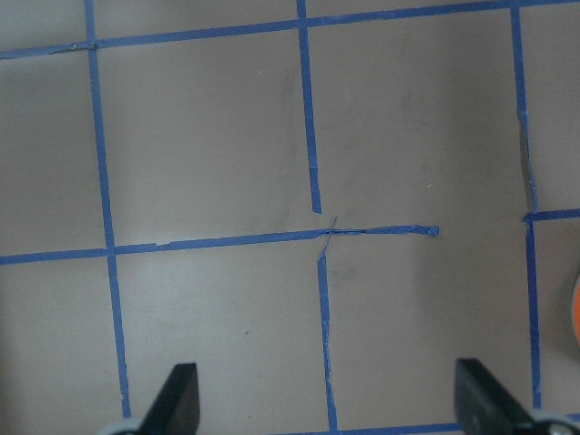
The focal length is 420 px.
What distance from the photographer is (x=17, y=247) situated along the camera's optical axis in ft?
1.639

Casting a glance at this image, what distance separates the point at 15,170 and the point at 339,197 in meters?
0.381

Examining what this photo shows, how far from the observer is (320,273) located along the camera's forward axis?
1.594 feet

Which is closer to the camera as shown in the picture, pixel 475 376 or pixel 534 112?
pixel 475 376

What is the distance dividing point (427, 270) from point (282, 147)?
0.217m

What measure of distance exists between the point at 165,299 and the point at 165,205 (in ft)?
0.363

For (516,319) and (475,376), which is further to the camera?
(516,319)

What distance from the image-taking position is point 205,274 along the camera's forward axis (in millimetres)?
491

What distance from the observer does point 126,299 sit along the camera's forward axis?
1.626 ft

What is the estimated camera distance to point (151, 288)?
1.621 feet

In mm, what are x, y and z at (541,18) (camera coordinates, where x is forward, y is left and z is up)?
(470, -281, 223)

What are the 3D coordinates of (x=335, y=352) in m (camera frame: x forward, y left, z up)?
(0.487, -0.053, -0.156)

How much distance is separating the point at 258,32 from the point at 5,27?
0.297m

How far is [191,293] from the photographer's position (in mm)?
492

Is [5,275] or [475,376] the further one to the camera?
[5,275]

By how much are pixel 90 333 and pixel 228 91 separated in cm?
32.7

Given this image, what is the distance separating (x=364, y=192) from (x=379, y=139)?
62 mm

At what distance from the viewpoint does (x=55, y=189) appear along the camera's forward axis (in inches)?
19.54

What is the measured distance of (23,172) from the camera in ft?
1.632

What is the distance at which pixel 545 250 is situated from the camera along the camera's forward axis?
47.5cm

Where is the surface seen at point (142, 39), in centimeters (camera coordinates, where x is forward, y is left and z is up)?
(48.8, 17.0, 20.5)
